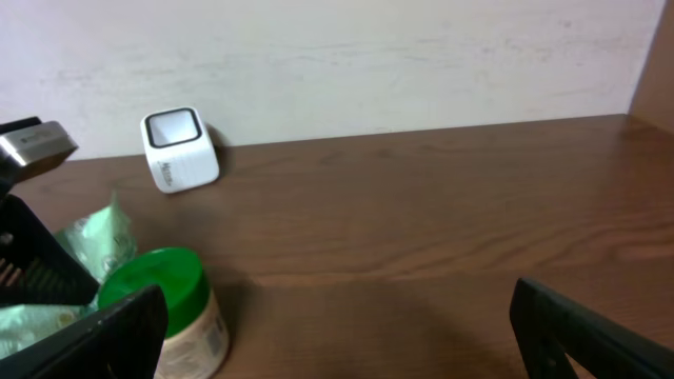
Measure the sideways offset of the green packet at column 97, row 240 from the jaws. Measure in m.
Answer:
0.170 m left
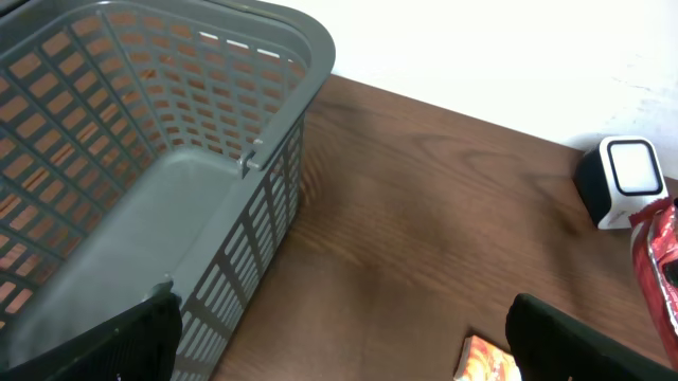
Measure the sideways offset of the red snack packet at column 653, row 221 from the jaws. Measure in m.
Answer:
0.252 m right
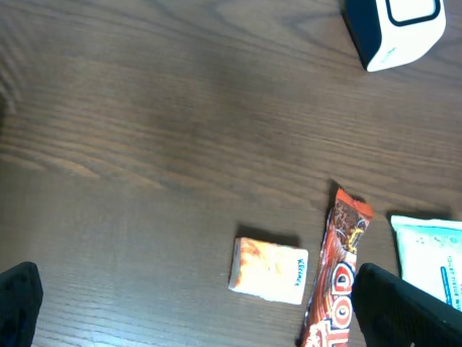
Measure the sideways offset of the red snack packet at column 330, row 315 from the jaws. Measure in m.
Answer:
0.137 m right
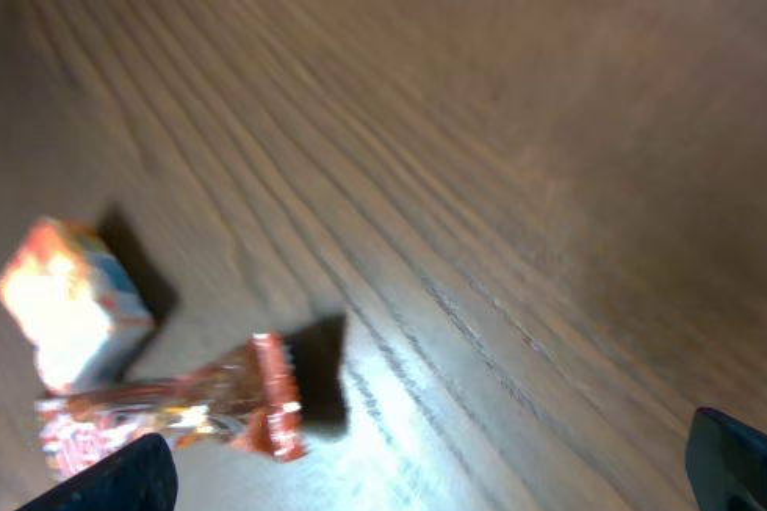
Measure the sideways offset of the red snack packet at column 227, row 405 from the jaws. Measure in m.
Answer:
0.074 m left
